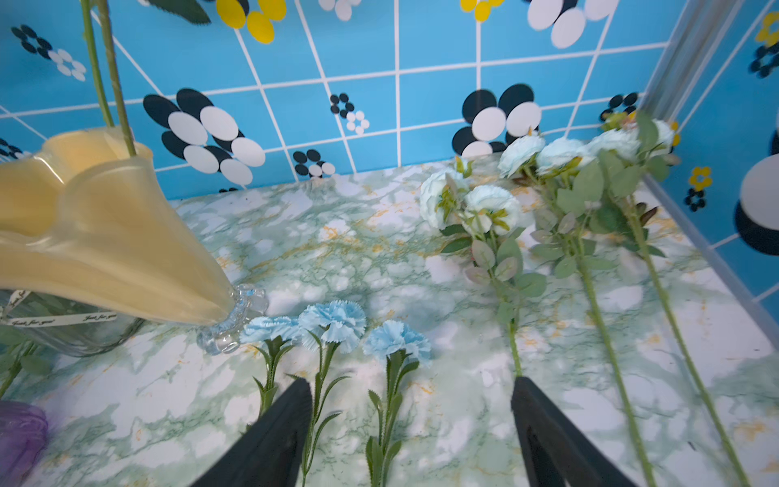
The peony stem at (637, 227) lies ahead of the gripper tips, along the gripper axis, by 25.2 cm.
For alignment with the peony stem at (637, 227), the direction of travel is right.
